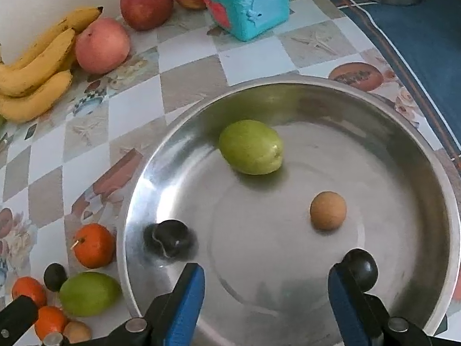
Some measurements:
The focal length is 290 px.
width of the small tan round fruit located at (329, 206) in scene: 2.5 cm
measured distance the green mango located at (86, 294) to the small tan round fruit located at (329, 206): 19.4 cm
lens-to-small tan round fruit located at (329, 206) distance: 18.8 cm
